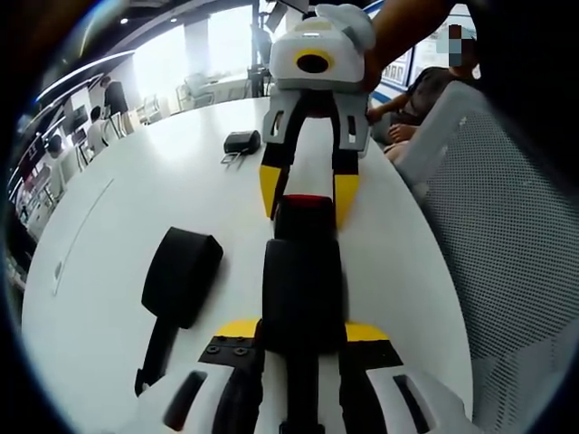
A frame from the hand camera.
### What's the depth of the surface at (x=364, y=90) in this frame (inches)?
That's 5.2in.

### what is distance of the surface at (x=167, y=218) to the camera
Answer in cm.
Looks like 18.7cm.

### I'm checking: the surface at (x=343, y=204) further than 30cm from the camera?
no

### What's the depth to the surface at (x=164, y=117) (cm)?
About 297.3cm from the camera.

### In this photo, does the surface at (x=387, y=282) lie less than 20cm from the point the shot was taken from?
yes

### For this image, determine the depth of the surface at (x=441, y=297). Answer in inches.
It's about 5.1in away.

